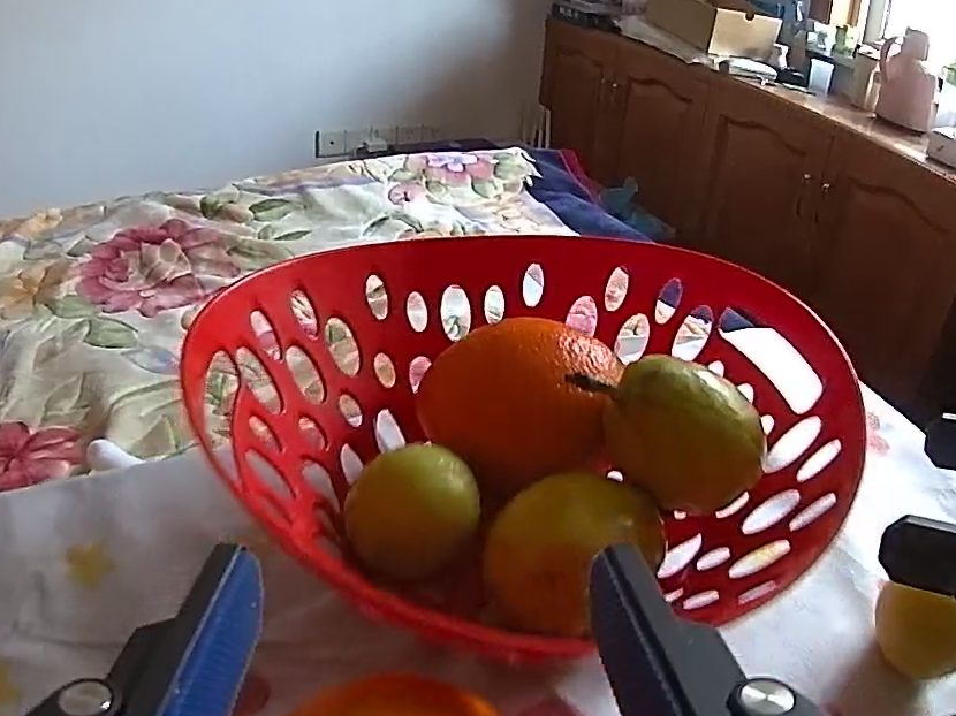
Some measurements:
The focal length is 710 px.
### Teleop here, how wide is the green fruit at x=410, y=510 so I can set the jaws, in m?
0.052 m.

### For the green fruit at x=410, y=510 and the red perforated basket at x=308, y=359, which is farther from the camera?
The red perforated basket.

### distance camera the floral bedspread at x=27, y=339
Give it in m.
0.854 m.

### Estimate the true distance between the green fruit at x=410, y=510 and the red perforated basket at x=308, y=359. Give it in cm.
9.1 cm.

